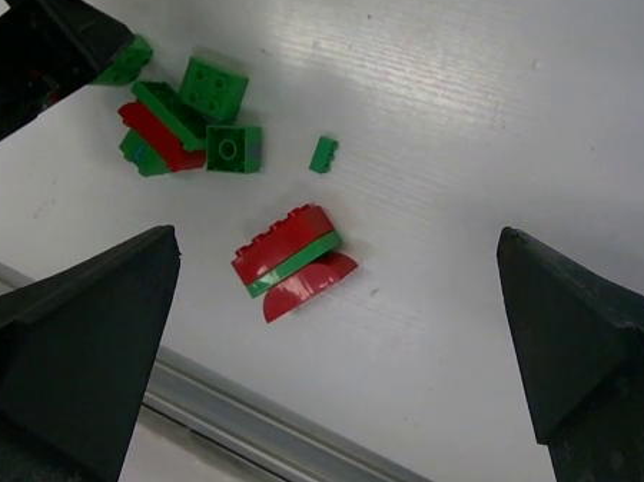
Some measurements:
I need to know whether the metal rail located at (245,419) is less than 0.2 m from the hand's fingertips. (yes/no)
no
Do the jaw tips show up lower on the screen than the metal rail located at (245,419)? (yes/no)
no
